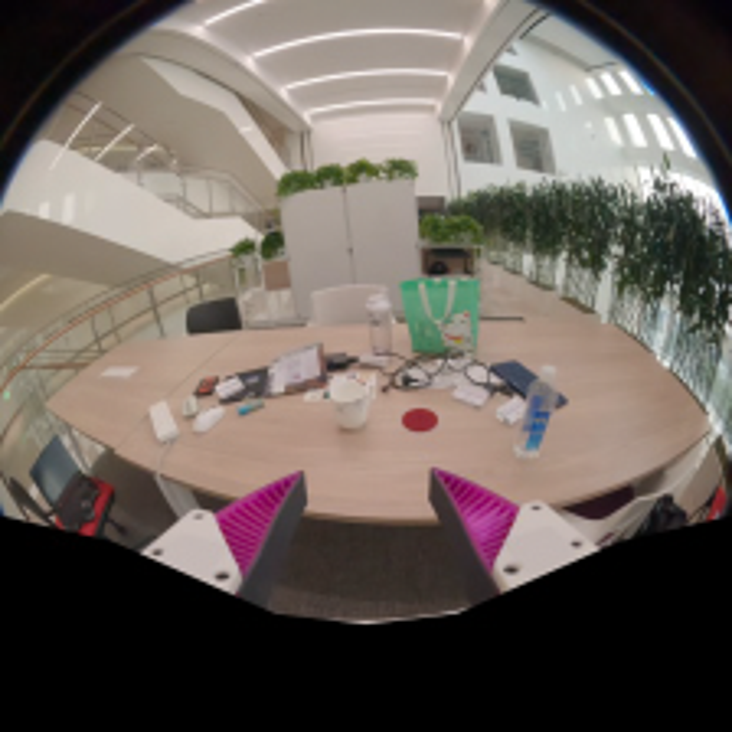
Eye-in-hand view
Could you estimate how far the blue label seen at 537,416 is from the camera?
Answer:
Approximately 47.5 cm
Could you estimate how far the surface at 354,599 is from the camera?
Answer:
Approximately 108.7 cm
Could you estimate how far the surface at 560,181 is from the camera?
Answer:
Approximately 215.8 cm
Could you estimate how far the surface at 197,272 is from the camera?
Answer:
Approximately 420.3 cm
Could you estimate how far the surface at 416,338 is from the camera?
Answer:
Approximately 100.4 cm
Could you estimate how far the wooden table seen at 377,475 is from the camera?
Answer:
Approximately 55.0 cm
